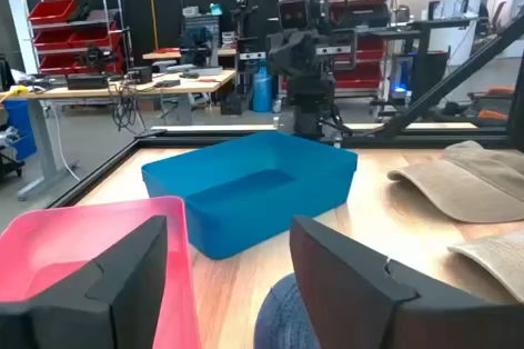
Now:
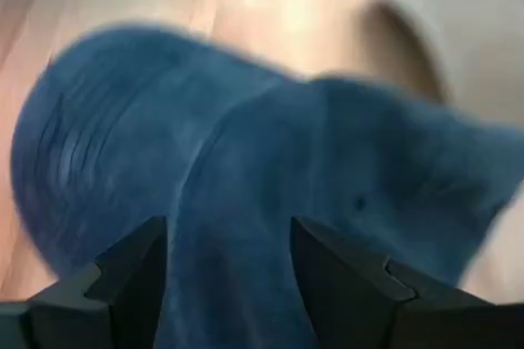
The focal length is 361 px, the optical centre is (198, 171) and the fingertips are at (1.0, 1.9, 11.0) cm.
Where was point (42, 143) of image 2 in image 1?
[273, 328]
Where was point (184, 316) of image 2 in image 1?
out of view
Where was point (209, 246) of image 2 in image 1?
out of view
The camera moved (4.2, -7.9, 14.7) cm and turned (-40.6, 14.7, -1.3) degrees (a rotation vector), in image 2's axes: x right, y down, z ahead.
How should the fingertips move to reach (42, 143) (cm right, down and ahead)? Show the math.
In image 1: (273, 328)
Lens distortion: small
Without the rotation = (273, 328) rotated by (40.6, -14.7, 1.3) degrees = (174, 59)
Shift in x = 174 - 42 = 132 px
Pixels from centre = 174 - 198 = -24 px
Depth = (focal length × move right - pixels from centre × move ahead) / shift = (361 × 4.2 - (-24) × 14.7) / 132 = (1516.2 - (-352.8)) / 132 = 1869 / 132 = 14.2 cm
Right of the camera = (x - centre x) × depth / focal length = (42 - 198) × 14.2 / 361 = -6.1 cm
Down from the camera = (y - centre y) × depth / focal length = (143 - 171) × 14.2 / 361 = -1.1 cm
Offset = (right, down, depth) - fingertips = (-6.1, -1.1, 14.2) - (1.0, 1.9, 11.0) = (-7.1, -3.0, 3.2) cm
Between the fingers? no
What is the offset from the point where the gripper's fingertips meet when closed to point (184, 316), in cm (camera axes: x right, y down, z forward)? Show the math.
In image 1: out of view, so can't triangulate
Estimated depth ≈ 12.6 cm
Right of the camera = (x - centre x) × depth / focal length = (184 - 198) × 12.6 / 361 = -0.5 cm
Down from the camera = (y - centre y) × depth / focal length = (316 - 171) × 12.6 / 361 = 5.1 cm
Offset = (right, down, depth) - fingertips = (-0.5, 5.1, 12.6) - (1.0, 1.9, 11.0) = (-1.5, 3.2, 1.6) cm
Between the fingers? no
